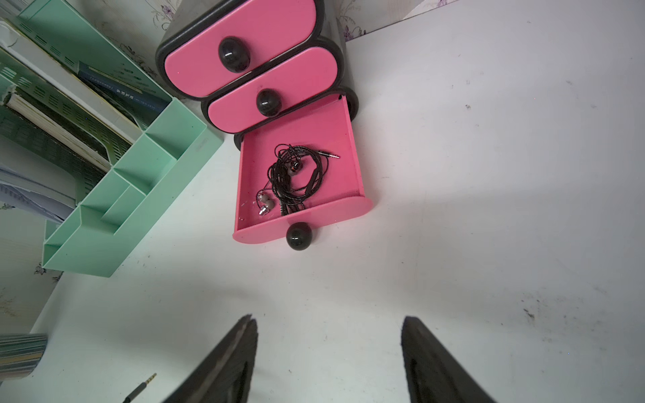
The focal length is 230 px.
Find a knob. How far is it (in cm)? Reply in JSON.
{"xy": [233, 51], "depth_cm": 22.2}
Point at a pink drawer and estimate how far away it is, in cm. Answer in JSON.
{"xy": [299, 79], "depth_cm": 27.0}
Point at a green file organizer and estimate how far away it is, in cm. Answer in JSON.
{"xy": [115, 216], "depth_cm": 41.5}
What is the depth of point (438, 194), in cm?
24.3
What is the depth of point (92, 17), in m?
0.509
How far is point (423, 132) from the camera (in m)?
0.282
